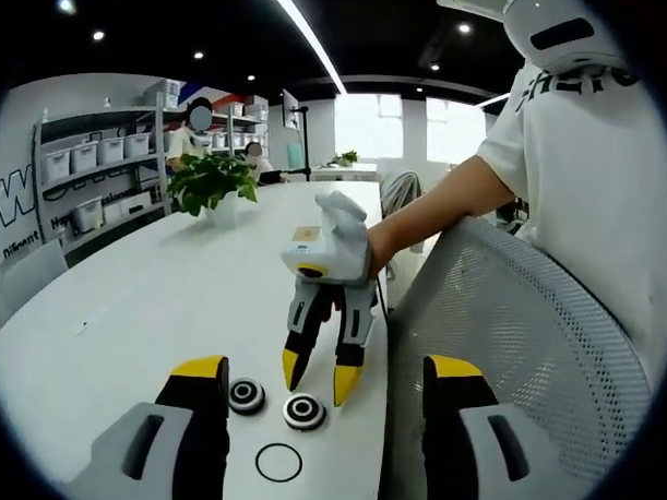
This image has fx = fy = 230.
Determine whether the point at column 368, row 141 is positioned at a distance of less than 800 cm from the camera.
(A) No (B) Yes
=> B
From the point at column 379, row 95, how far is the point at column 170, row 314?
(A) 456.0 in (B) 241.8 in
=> B
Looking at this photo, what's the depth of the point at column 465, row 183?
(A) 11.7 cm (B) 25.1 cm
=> B
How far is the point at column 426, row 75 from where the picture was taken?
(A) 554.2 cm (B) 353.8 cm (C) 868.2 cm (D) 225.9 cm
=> B
